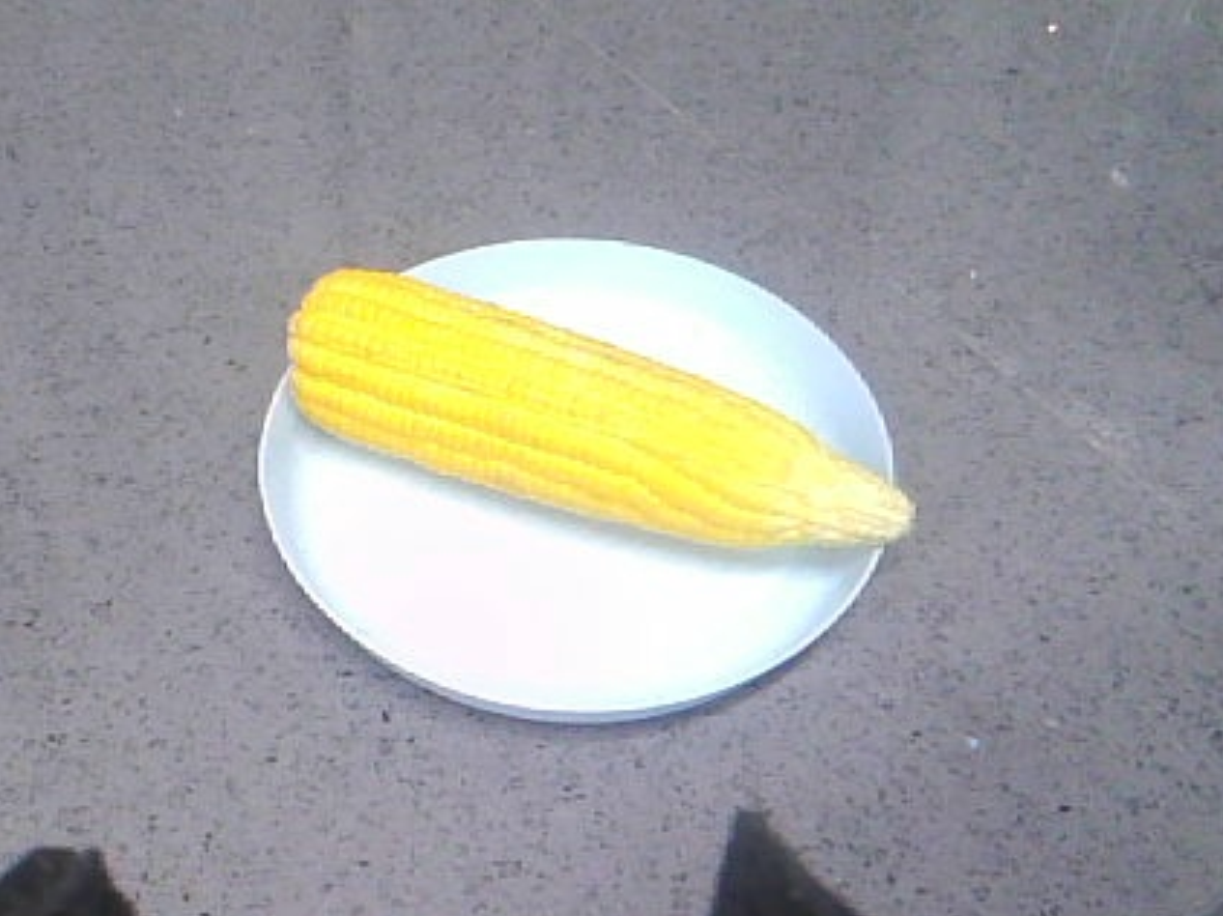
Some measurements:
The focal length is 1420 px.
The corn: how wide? ~0.046 m
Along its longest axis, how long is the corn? ~0.177 m
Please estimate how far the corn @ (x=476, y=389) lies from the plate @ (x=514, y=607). ~0.061 m
